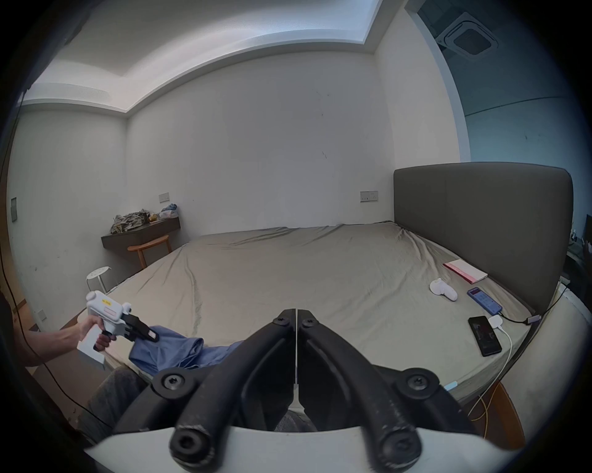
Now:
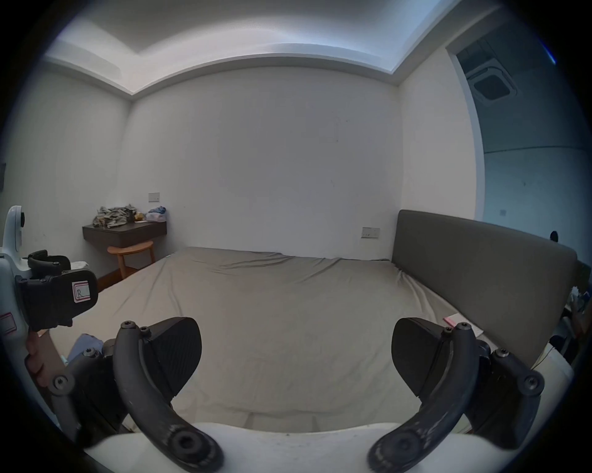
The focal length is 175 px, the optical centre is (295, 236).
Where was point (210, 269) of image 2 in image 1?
[221, 247]
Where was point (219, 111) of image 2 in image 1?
[209, 110]
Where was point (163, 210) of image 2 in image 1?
[174, 206]
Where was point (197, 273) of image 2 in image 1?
[210, 252]
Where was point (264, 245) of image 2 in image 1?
[270, 222]
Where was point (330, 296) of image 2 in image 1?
[329, 253]
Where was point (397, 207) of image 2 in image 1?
[391, 168]
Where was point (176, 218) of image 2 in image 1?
[187, 212]
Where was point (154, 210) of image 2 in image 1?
[166, 209]
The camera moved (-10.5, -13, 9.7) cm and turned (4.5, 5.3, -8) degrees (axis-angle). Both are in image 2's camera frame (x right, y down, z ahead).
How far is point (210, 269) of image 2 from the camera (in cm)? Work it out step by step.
In image 1: (221, 247)
Lens distortion: too large to triangulate
Depth by eye ~ 109.8 cm
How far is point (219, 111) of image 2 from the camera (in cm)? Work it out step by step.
In image 1: (209, 110)
Lens distortion: too large to triangulate
Depth by eye ~ 127.9 cm
